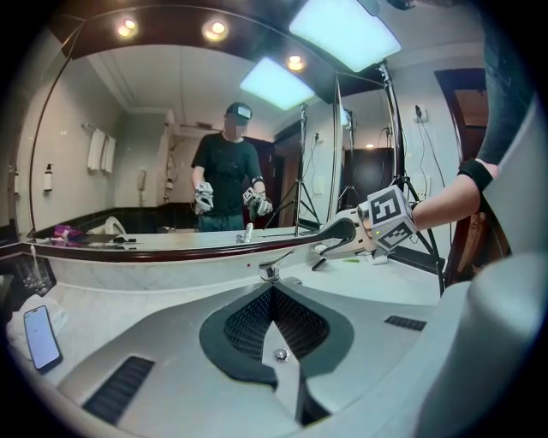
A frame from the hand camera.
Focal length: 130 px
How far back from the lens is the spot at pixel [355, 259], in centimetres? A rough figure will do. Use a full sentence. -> The spot at pixel [355, 259] has a depth from the camera of 58 centimetres.
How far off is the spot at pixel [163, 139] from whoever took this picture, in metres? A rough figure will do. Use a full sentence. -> The distance from the camera to the spot at pixel [163, 139] is 1.17 metres.
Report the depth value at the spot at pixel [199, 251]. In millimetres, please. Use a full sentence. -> The range from the camera to the spot at pixel [199, 251] is 332 millimetres.
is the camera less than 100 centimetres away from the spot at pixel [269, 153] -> no
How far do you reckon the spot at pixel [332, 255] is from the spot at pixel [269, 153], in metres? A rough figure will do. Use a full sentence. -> Taking depth into account, the spot at pixel [332, 255] and the spot at pixel [269, 153] are 2.00 metres apart.
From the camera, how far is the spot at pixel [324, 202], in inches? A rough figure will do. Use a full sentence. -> Measured from the camera, the spot at pixel [324, 202] is 39 inches away.
